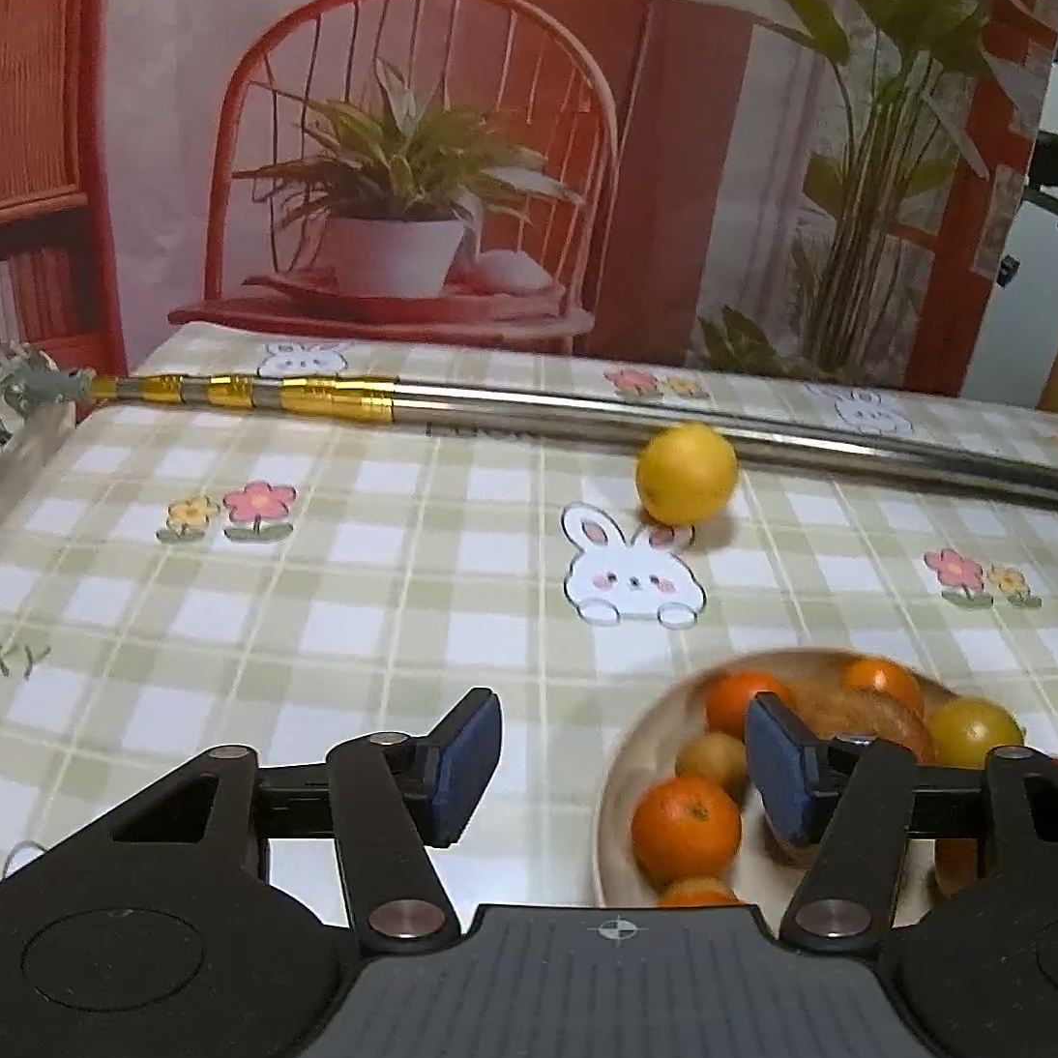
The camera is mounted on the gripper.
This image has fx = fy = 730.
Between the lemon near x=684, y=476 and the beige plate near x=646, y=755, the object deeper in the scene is the lemon.
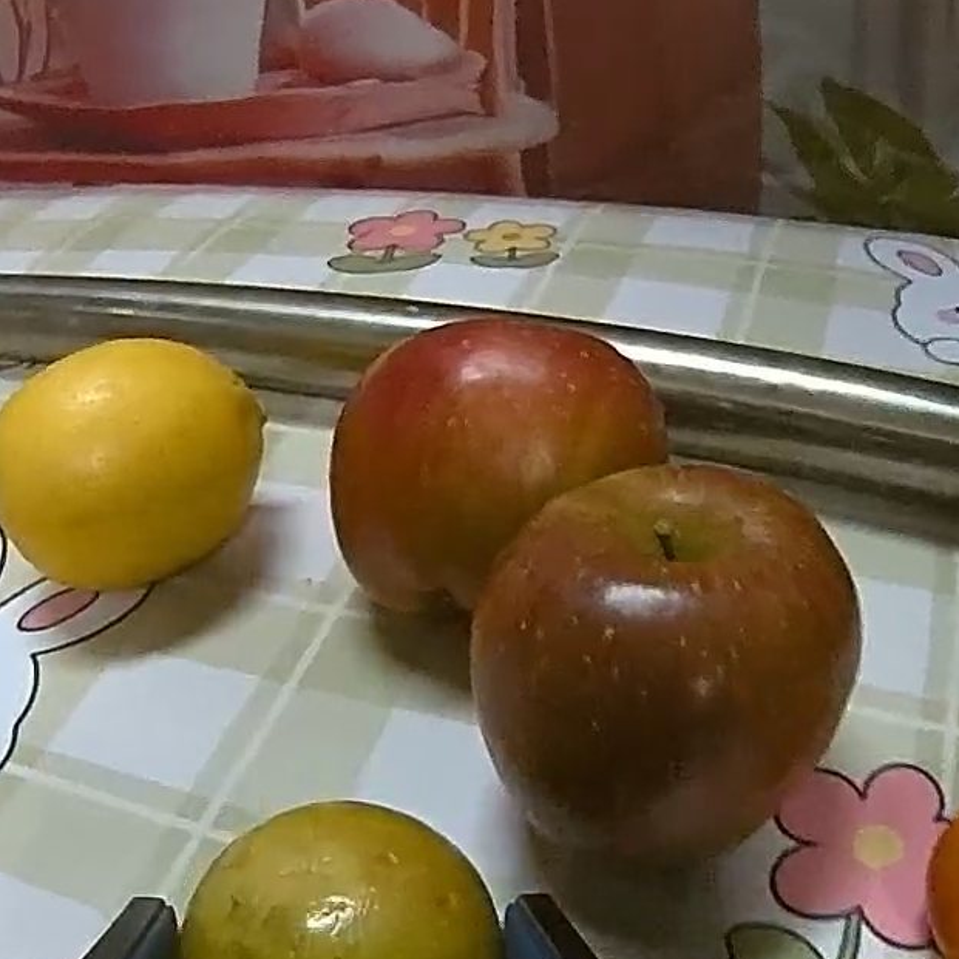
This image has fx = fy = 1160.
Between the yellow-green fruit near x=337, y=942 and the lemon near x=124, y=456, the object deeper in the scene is the lemon.
